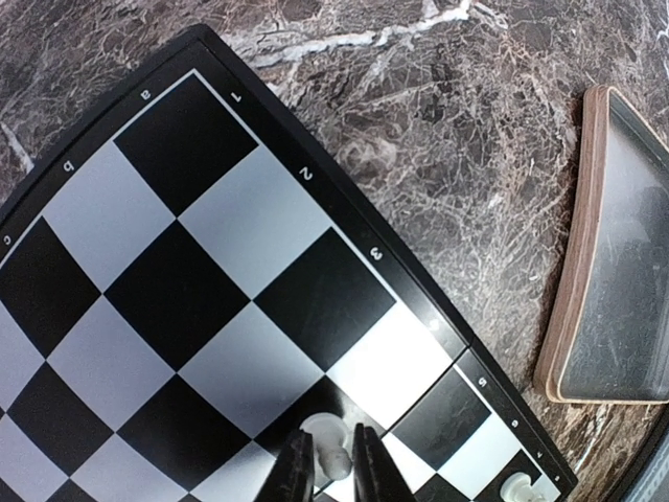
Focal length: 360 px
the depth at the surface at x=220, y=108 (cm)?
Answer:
around 9.7 centimetres
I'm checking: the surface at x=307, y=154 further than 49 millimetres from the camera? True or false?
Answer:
true
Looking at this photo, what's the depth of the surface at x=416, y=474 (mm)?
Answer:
around 114 millimetres
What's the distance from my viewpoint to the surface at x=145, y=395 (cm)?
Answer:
around 9.3 centimetres
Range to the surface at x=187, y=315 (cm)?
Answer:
around 9.6 centimetres
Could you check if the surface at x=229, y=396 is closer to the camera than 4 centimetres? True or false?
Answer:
false
